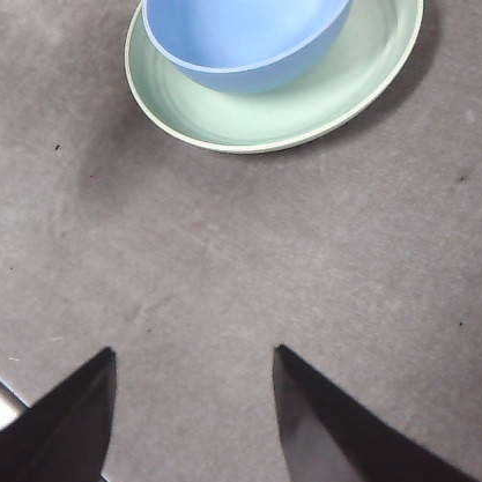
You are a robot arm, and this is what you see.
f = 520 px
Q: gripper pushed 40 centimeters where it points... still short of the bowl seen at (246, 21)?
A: no
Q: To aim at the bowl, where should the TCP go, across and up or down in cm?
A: right: 4 centimeters, then up: 8 centimeters
